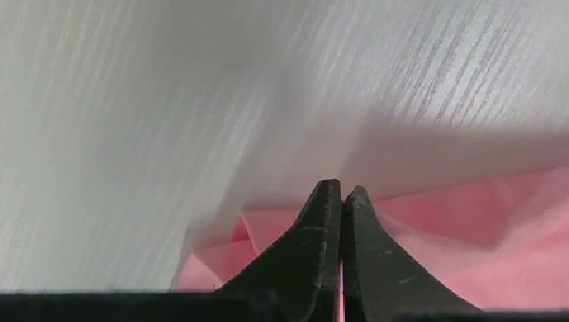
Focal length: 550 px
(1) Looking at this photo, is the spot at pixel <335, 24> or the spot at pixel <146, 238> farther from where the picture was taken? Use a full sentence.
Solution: Of the spot at pixel <335, 24> and the spot at pixel <146, 238>, the more distant from the viewpoint is the spot at pixel <146, 238>.
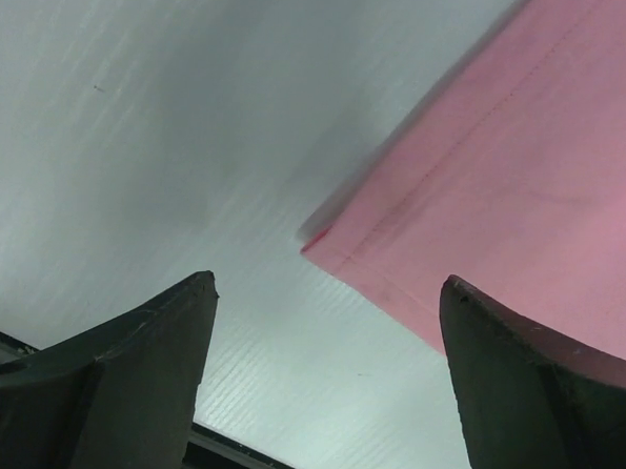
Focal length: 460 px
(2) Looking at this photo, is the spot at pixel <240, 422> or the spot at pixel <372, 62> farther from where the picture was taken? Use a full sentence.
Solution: Of the spot at pixel <240, 422> and the spot at pixel <372, 62>, the more distant from the viewpoint is the spot at pixel <240, 422>.
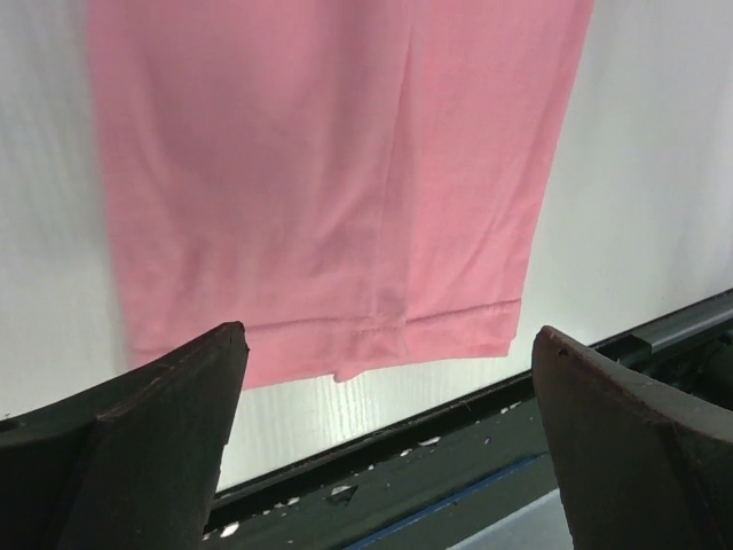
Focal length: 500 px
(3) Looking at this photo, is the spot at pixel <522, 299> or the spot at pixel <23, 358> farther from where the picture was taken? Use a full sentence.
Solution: Of the spot at pixel <522, 299> and the spot at pixel <23, 358>, the more distant from the viewpoint is the spot at pixel <522, 299>.
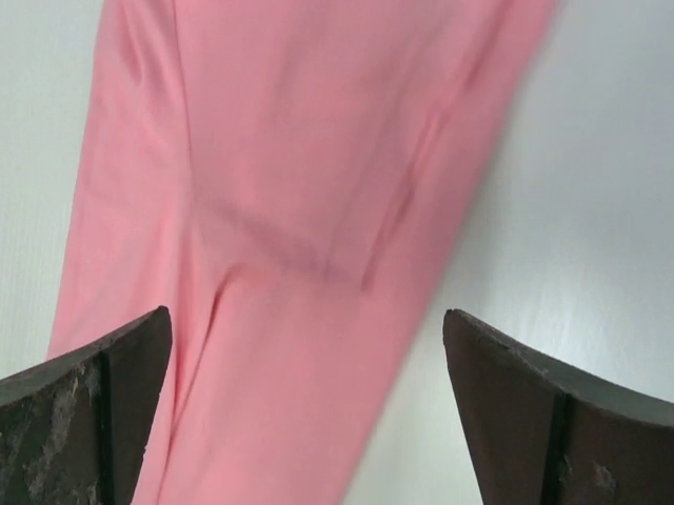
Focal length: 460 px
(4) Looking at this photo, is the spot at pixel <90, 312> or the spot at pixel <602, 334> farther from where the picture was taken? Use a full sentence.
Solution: Of the spot at pixel <90, 312> and the spot at pixel <602, 334>, the more distant from the viewpoint is the spot at pixel <90, 312>.
